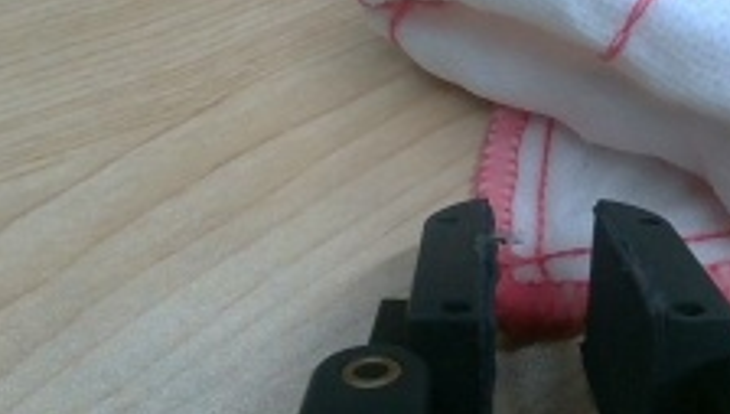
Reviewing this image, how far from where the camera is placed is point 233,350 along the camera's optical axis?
0.115 m

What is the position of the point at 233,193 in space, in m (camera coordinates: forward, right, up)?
(0.130, -0.023, 0.002)

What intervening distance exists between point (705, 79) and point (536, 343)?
44 mm

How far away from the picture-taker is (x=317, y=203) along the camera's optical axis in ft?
0.417

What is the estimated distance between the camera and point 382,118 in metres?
0.135

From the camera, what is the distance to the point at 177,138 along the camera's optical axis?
139mm

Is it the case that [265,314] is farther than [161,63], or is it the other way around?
[161,63]

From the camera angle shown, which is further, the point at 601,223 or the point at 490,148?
the point at 490,148

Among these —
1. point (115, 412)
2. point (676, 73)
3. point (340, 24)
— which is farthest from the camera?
point (340, 24)

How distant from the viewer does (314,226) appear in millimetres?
124

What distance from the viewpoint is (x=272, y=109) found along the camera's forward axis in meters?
0.140

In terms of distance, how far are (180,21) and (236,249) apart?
5.7cm

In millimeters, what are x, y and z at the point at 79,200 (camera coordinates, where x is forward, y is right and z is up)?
(134, -49, 1)

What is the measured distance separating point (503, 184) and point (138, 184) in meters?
0.065

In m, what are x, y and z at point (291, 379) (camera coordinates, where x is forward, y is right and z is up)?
(0.111, -0.011, -0.027)

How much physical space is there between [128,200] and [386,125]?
4.7 centimetres

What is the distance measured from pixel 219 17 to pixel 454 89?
0.052 m

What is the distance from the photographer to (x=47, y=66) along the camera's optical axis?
0.499 feet

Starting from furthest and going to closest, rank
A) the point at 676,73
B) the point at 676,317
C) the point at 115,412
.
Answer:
1. the point at 115,412
2. the point at 676,73
3. the point at 676,317

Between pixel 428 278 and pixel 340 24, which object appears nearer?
pixel 428 278

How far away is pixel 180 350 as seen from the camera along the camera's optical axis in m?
0.116

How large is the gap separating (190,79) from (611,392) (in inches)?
4.02

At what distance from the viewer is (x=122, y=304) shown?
0.399ft
